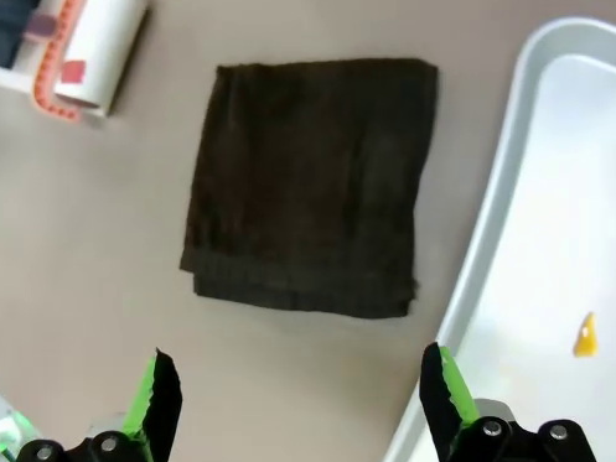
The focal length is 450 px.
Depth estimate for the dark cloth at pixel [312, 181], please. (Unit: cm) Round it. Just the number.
29

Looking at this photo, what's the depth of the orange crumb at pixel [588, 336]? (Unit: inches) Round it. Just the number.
9

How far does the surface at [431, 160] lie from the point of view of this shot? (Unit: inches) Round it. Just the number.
11

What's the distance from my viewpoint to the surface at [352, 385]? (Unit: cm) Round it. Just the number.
28

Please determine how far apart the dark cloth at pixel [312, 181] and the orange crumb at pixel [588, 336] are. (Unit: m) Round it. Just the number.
0.20

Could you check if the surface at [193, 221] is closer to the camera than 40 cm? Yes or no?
yes

